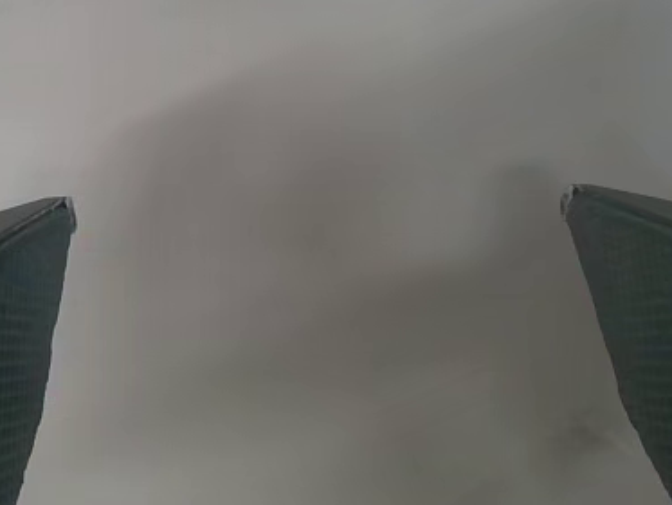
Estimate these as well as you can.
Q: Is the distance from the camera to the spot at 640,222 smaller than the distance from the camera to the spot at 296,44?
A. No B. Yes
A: B.
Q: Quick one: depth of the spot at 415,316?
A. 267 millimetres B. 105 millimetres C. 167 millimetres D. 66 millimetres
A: B.
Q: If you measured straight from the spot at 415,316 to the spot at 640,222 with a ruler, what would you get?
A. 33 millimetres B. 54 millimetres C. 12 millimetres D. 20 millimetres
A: A.
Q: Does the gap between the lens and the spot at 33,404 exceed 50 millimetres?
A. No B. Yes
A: B.
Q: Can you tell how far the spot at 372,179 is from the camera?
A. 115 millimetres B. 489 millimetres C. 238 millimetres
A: A.
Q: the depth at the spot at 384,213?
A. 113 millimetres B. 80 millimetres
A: A.
